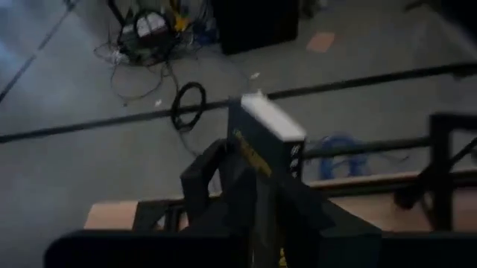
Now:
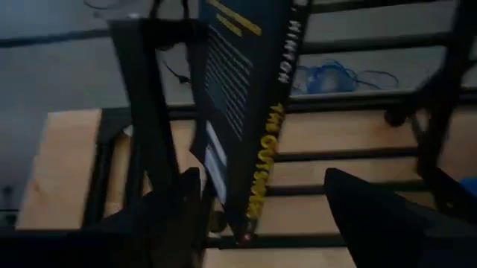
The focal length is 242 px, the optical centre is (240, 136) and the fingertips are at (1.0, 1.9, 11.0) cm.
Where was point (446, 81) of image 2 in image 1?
[438, 169]
